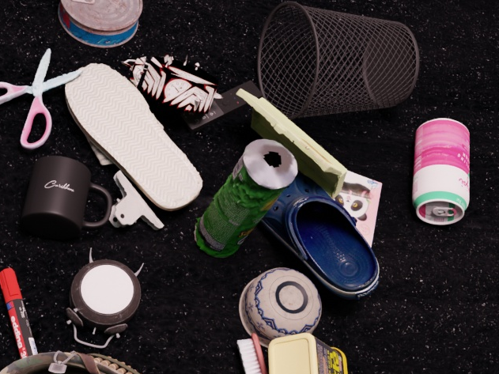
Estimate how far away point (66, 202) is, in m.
0.937
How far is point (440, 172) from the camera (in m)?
1.143
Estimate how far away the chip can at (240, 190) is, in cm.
96.7
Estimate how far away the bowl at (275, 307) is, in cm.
100.6
